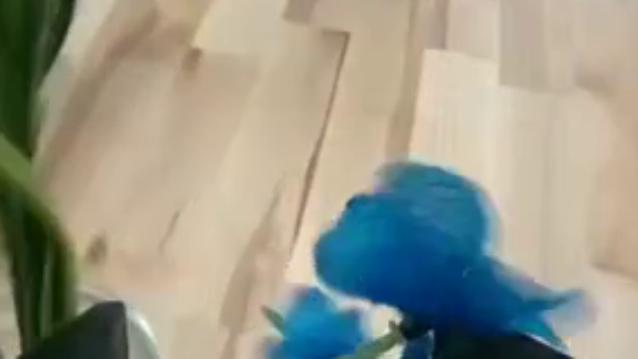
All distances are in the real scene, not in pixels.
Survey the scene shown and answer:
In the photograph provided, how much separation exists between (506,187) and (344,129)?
8.8 centimetres

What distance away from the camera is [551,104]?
1.413ft

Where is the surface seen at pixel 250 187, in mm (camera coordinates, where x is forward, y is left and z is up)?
(369, 36, -4)

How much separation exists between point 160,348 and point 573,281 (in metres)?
0.19

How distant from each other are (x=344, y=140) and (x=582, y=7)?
209mm

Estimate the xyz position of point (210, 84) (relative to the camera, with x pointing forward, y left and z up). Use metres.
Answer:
(0.417, 0.064, 0.055)

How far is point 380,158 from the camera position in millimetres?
388

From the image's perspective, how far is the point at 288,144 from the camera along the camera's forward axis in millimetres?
391

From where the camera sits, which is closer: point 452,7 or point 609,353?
point 609,353

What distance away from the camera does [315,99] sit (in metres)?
0.41

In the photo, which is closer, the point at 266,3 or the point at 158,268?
the point at 158,268

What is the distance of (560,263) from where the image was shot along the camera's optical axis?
1.170 feet

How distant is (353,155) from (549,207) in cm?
10.0

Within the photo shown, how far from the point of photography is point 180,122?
394mm

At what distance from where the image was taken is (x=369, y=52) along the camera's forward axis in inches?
17.37

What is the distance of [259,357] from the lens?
30.0 cm

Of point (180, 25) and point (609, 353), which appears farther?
point (180, 25)
